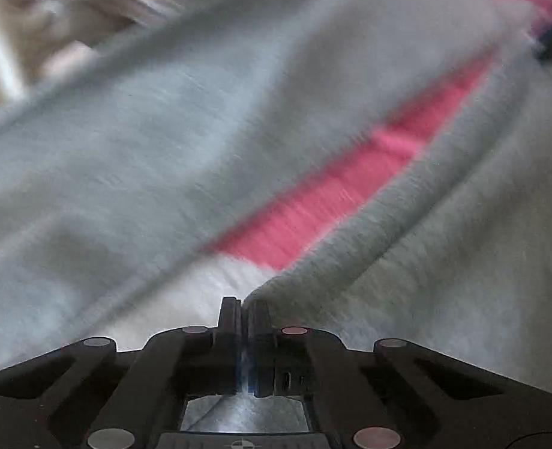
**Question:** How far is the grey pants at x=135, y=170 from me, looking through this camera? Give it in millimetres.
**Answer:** 252

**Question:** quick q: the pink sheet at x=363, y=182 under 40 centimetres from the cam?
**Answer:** yep

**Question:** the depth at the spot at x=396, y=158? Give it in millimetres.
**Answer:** 251

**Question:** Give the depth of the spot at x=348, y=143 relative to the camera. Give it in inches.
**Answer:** 10.0

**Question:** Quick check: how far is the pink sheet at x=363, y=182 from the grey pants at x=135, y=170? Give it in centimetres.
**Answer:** 12.9

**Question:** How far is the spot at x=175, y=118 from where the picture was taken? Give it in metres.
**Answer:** 0.276

